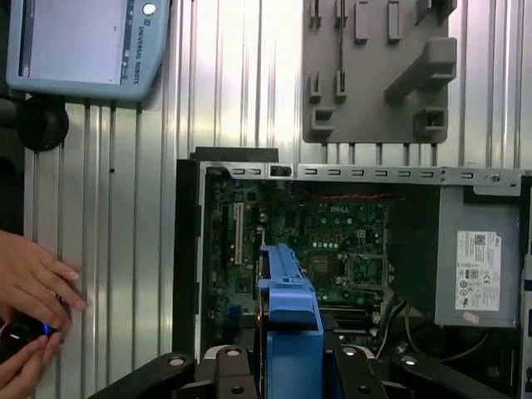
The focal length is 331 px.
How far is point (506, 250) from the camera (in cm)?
32.1
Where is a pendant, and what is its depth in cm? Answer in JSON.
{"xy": [83, 46], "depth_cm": 46.6}
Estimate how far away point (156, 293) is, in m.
0.497
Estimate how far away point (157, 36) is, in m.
0.452
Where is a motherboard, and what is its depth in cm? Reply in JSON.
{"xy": [332, 241], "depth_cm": 46.7}
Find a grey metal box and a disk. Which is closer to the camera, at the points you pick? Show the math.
Grey metal box: pixel (479, 266), depth ≈ 32.2 cm
Disk: pixel (287, 307), depth ≈ 12.8 cm
Comparison: 12.8 < 32.2
Closer: disk
